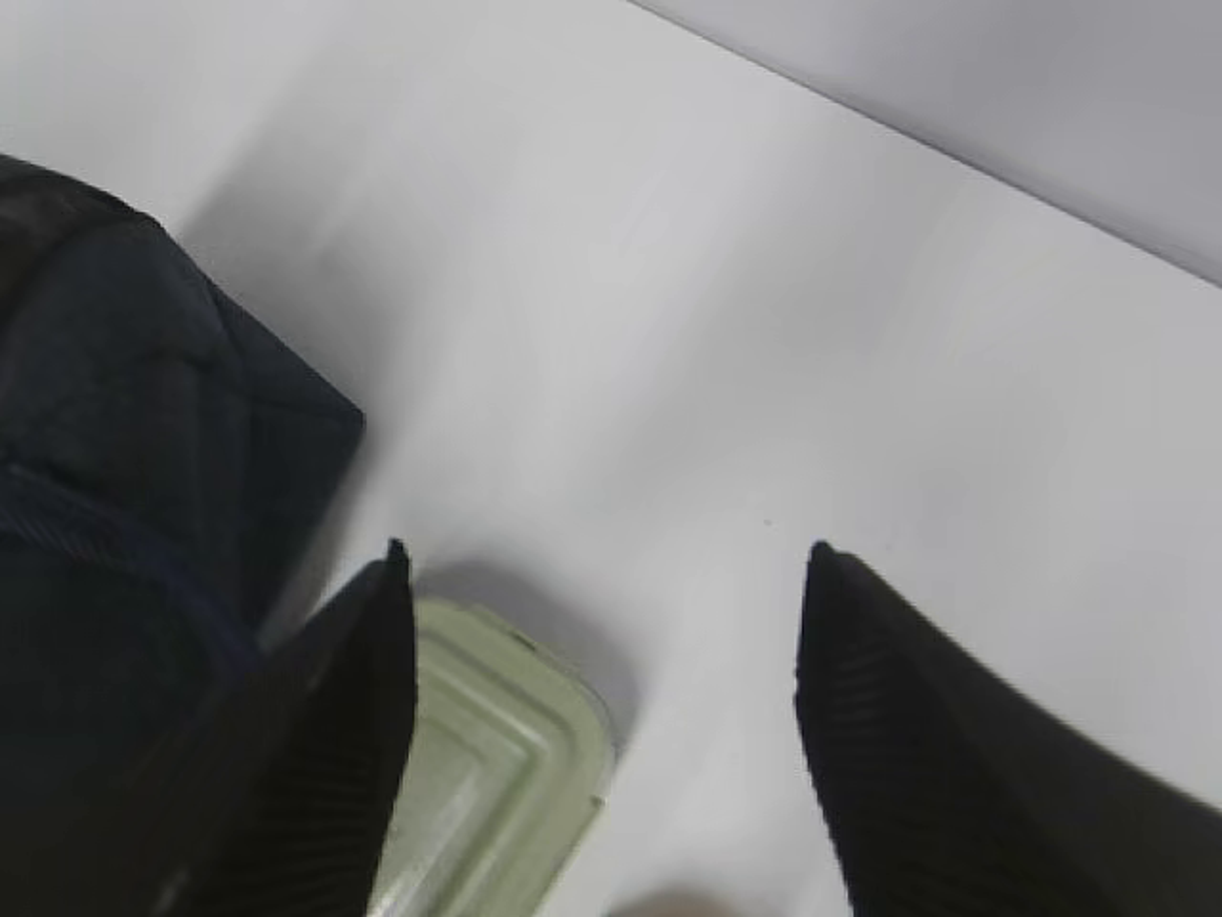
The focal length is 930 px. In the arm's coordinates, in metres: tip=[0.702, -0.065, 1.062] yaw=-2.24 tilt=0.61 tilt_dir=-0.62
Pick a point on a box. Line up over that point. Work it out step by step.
Box: pixel (491, 774)
Where the gripper would land: (618, 606)
Offset right in the picture: about -0.043 m
Offset up in the picture: about -0.054 m
Picture right, in the arm's axes = (cos(yaw), sin(yaw)) = (cos(-2.24), sin(-2.24)) = (-0.620, -0.784)
Picture up, in the arm's axes = (-sin(yaw), cos(yaw)) = (0.784, -0.620)
Move = offset right * picture right + offset up * picture up = -0.043 * (-0.620, -0.784) + (-0.054) * (0.784, -0.620) = (-0.016, 0.067) m
Target = tip + move = (0.702, -0.065) + (-0.016, 0.067) = (0.686, 0.002) m
Length of the move = sqrt((-0.016)^2 + 0.067^2) = 0.069 m
Lined up before the move (within 0.02 m)? 0.069 >= 0.02, so no
